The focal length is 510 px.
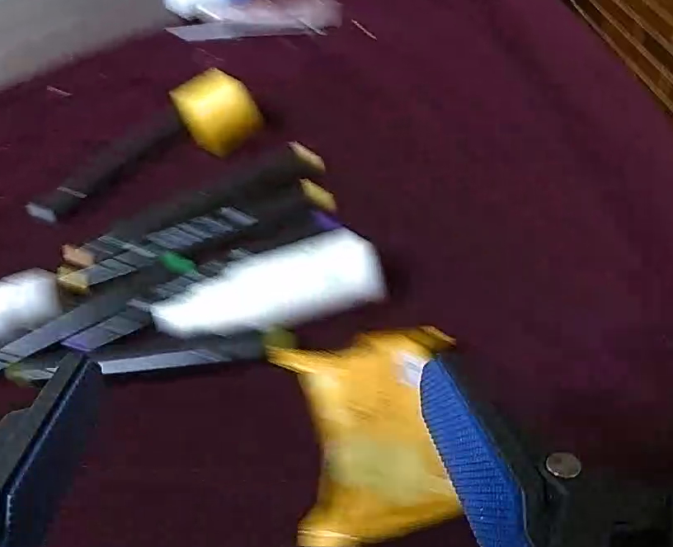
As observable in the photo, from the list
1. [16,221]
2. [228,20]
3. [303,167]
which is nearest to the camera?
[303,167]

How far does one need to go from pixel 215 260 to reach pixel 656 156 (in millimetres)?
251

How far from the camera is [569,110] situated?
0.892ft

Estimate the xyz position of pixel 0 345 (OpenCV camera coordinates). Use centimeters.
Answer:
(-17.8, 4.3, 23.0)

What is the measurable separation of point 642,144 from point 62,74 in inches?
17.82

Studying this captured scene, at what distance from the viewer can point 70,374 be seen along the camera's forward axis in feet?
0.31

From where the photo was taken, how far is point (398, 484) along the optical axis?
0.17 metres

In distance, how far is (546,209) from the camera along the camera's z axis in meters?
0.24

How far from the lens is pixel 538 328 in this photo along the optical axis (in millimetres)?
214

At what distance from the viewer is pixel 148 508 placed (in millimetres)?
195

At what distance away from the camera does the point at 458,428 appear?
10.0 centimetres

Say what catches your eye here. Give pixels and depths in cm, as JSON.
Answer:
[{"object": "yellow packet", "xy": [376, 431], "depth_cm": 17.5}, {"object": "markers", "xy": [186, 250], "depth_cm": 24.8}]

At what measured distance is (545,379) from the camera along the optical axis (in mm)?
202

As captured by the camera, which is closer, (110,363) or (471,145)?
(110,363)

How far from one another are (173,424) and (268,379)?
0.05 metres

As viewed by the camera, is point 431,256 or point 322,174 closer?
point 431,256

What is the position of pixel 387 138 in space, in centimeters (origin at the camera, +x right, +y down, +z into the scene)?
(3.0, -7.6, 28.3)

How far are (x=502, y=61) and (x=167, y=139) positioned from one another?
225 millimetres
